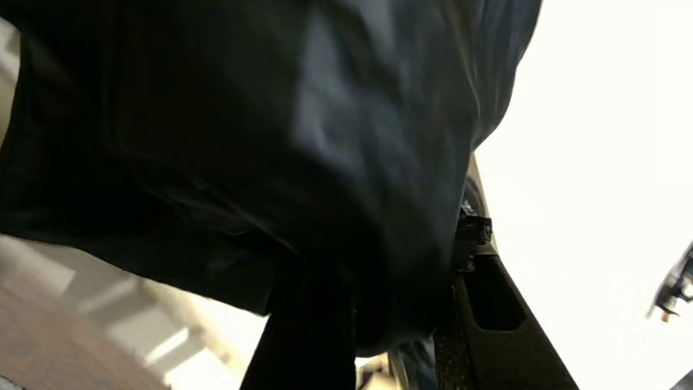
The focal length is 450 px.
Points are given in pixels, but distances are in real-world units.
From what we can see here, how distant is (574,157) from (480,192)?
0.06 meters

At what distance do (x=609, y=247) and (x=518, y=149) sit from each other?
122mm

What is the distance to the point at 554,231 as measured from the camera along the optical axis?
8.98 inches

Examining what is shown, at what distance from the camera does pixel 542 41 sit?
0.17 m

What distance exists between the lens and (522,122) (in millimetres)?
185

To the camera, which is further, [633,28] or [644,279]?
[644,279]

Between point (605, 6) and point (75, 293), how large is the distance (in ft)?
2.00

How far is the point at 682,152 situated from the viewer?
0.26 meters

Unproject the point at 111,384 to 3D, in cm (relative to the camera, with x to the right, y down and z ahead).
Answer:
(-33.3, 26.8, 61.8)

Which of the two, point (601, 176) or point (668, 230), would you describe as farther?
point (668, 230)

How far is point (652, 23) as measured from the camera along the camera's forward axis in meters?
0.20

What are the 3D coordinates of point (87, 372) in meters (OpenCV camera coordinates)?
(-0.353, 0.242, 0.595)

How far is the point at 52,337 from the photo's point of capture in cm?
55.7

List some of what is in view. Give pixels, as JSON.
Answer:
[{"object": "umbrella", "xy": [248, 134]}]

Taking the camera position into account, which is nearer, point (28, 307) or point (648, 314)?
point (648, 314)

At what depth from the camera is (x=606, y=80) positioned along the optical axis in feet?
0.66

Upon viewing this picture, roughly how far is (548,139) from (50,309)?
1.956 feet

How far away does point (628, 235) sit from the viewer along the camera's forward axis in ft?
0.89
